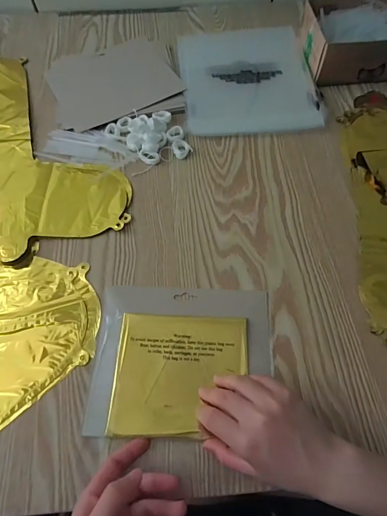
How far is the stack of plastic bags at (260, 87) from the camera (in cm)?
57.3
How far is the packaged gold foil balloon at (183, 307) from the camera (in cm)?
38.5
